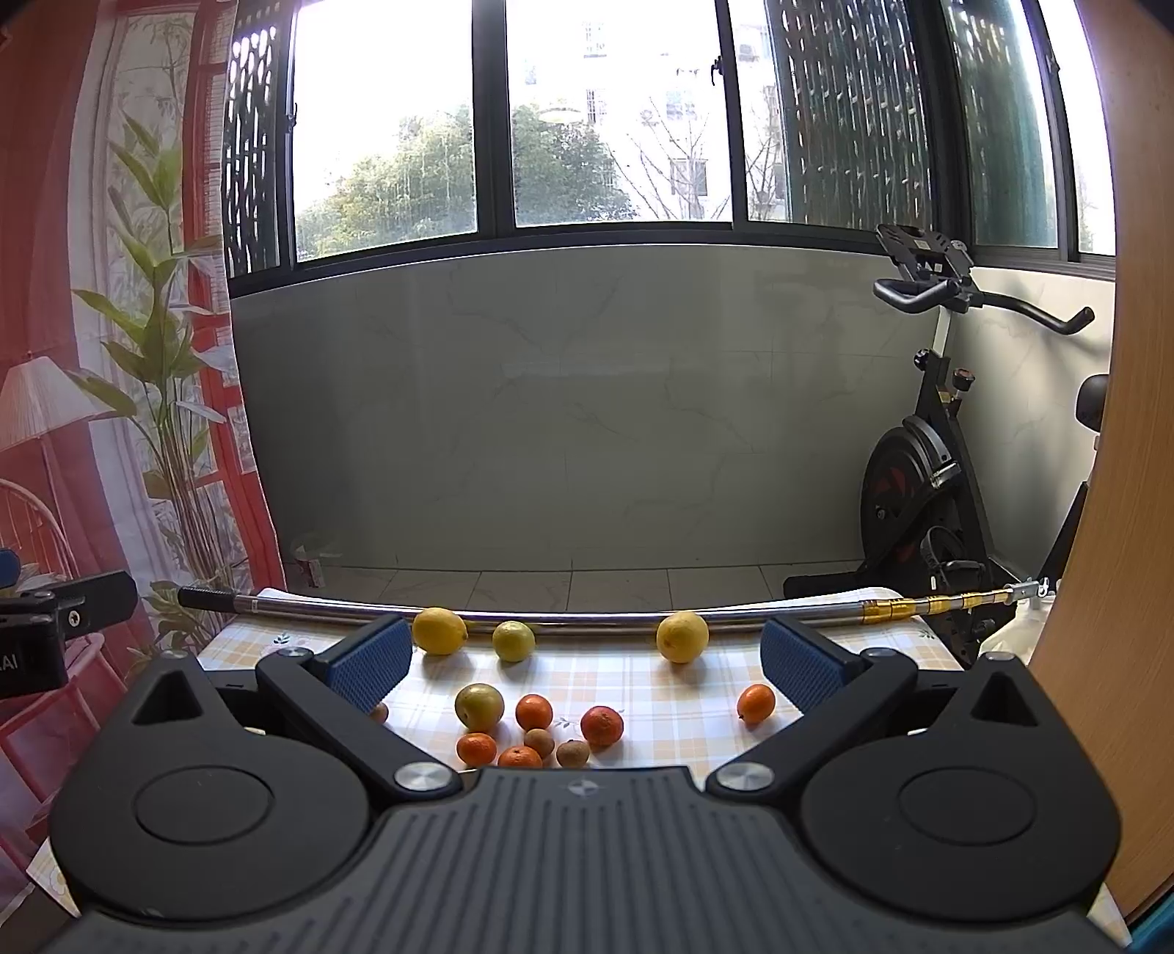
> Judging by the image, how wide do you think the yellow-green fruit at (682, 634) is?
0.054 meters
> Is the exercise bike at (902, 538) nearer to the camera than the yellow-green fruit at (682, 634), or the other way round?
the yellow-green fruit
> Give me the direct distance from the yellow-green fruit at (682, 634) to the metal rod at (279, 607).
0.531 meters
